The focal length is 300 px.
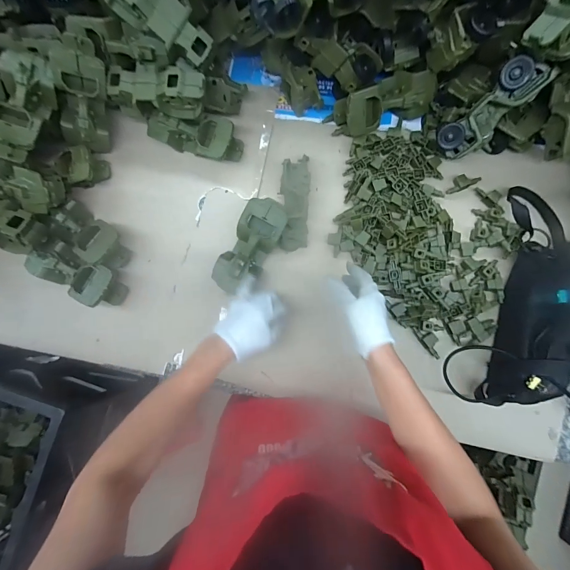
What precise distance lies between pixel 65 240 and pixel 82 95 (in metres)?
0.263

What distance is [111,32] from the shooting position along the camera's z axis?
531mm

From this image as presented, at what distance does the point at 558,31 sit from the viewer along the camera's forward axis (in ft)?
1.310

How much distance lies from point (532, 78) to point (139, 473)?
76.1 centimetres

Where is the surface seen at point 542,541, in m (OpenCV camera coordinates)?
(0.916, 0.915, 1.072)

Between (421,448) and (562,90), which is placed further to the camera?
(562,90)

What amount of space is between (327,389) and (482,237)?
1.353 ft

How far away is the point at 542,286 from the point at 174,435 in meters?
0.598

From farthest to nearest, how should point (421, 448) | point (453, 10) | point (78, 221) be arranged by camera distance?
point (78, 221), point (453, 10), point (421, 448)

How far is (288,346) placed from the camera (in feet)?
1.982

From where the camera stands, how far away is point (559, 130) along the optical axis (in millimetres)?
502

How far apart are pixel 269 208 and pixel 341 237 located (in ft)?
0.478

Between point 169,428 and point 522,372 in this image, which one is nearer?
point 169,428

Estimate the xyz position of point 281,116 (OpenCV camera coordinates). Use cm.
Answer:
(-0.8, -35.1, 62.8)

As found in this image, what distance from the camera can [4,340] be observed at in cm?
58.1

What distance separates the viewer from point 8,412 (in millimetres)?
749

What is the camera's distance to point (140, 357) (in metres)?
0.587

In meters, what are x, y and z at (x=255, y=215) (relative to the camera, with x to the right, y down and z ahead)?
(-0.052, -0.123, 0.537)

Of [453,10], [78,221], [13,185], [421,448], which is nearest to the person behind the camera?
[421,448]

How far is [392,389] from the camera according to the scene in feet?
1.224

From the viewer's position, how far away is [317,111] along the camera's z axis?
0.621 m

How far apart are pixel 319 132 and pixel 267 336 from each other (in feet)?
1.422

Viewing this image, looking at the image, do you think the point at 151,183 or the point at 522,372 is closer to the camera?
the point at 522,372
